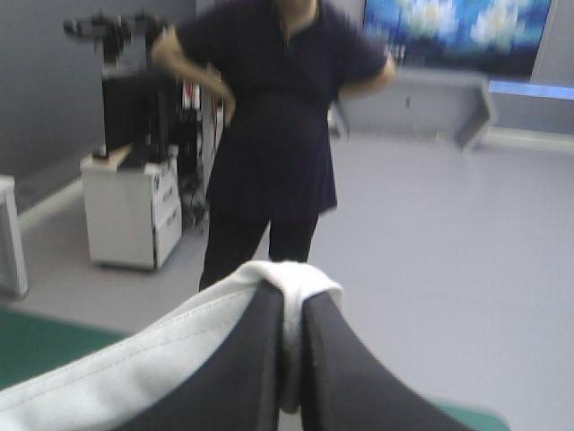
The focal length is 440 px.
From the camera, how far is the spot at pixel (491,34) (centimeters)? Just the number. 307.5
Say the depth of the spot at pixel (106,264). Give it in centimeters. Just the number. 213.5
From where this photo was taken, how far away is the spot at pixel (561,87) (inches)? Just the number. 129.6
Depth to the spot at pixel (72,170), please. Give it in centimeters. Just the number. 277.7
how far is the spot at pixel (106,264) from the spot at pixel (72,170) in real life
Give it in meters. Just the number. 0.932
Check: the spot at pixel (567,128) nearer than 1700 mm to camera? Nope
